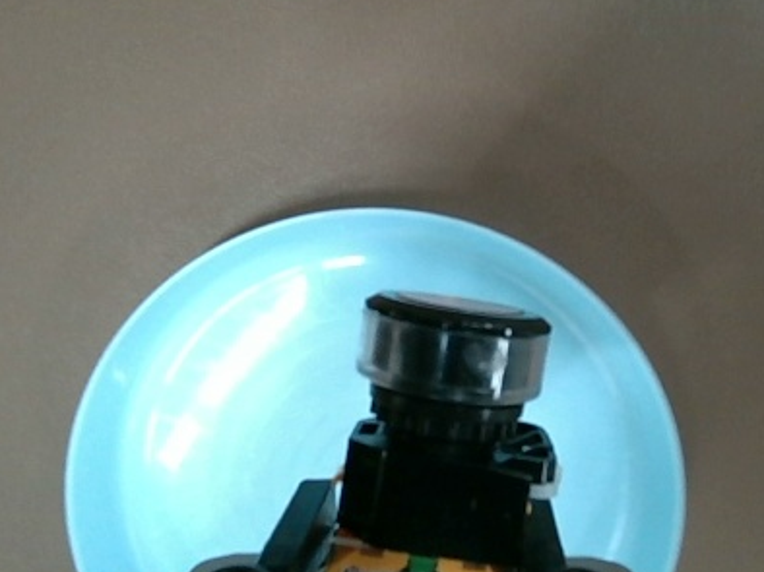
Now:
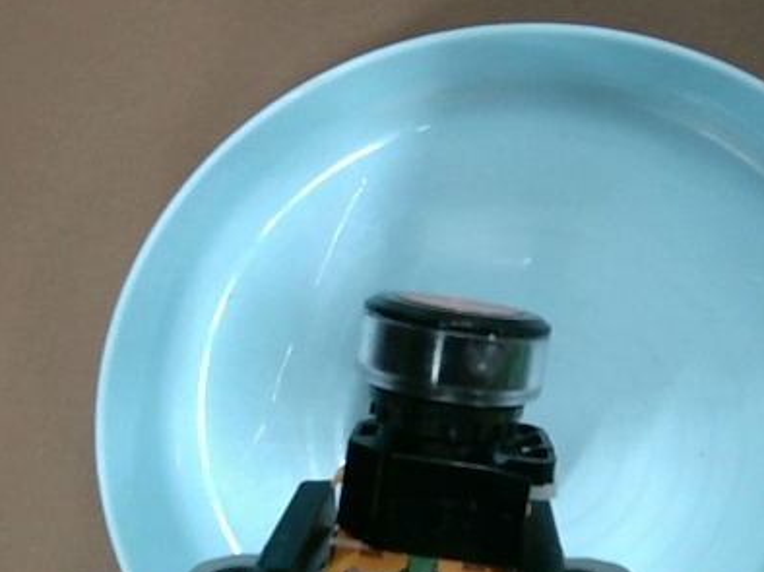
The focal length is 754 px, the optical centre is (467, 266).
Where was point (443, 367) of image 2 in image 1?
moved
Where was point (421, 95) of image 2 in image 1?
[404, 243]
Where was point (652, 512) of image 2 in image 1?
hidden
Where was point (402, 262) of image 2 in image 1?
[349, 343]
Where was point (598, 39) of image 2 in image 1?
[530, 255]
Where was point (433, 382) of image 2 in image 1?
moved
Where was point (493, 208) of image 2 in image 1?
hidden
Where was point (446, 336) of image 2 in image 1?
moved
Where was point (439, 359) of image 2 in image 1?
moved
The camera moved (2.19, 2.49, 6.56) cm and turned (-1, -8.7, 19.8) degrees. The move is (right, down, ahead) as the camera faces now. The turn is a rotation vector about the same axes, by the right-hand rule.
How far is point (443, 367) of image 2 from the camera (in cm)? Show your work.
Match in image 1: it moved, so can't triangulate
Depth by eye ~ 12.8 cm
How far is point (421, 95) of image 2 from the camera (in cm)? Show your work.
Match in image 1: (404, 243)
Lens distortion: small
Corrected for the turn = (404, 243) rotated by (1, 8.7, -19.8) degrees = (510, 233)
Shift in y = 233 - 95 = 138 px
Pixels from centre = 233 - 266 = -33 px
Depth = (focal length * move down - pixels from centre * move ahead) / shift = (754 * 2.49 - (-33) * 6.56) / 138 = (1877.46 - (-216.48)) / 138 = 2093.94 / 138 = 15.2 cm
